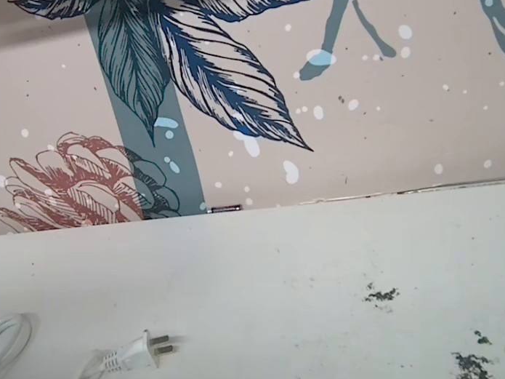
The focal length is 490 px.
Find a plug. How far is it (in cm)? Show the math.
Position in the image: (139, 354)
Edge pixels: (112, 371), (169, 337)
Size in the image = √((169 − 112)² + (371 − 337)²) = 66 px
True size ≈ 5.7 cm
Depth = focal length × true size / size in the image = 490 × 5.7 / 66 = 42.3 cm
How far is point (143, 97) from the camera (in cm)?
58.7
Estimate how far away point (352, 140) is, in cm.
56.1
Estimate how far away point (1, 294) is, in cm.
55.5
